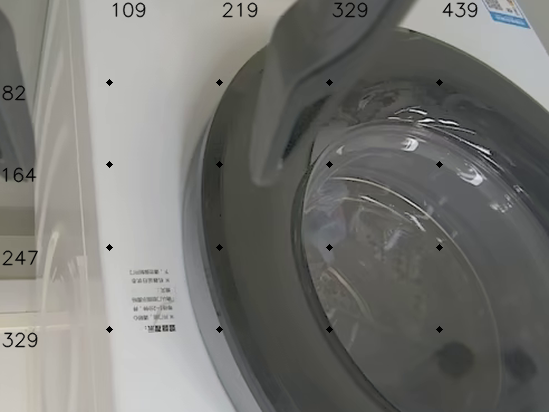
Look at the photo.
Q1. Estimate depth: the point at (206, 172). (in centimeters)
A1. About 38.0 centimetres

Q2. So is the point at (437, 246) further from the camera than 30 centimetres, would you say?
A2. Yes

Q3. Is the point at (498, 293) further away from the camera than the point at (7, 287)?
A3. No

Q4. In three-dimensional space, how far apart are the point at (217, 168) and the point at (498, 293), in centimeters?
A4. About 35.3 centimetres

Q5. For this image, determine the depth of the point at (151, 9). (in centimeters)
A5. About 48.1 centimetres

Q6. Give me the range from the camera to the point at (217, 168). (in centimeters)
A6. About 38.3 centimetres

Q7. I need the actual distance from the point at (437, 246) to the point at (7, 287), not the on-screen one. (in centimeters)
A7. About 91.2 centimetres

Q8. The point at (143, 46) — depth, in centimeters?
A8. About 45.8 centimetres

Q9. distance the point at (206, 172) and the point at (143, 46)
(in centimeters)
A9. About 14.9 centimetres

